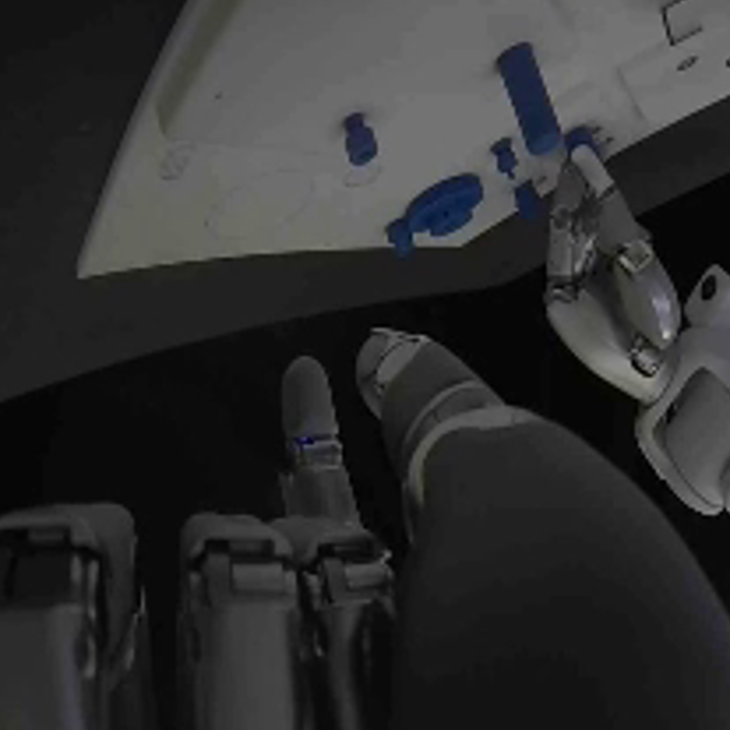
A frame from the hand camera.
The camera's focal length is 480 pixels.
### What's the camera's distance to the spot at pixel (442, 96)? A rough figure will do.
Looks like 21 cm.

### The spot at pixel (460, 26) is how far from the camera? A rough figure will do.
Roughly 16 cm.

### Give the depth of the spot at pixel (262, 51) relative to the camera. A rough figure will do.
Maybe 14 cm.

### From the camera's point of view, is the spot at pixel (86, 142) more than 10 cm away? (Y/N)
Y

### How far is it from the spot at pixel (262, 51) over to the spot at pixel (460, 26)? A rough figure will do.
Roughly 7 cm.

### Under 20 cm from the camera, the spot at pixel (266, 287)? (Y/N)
N

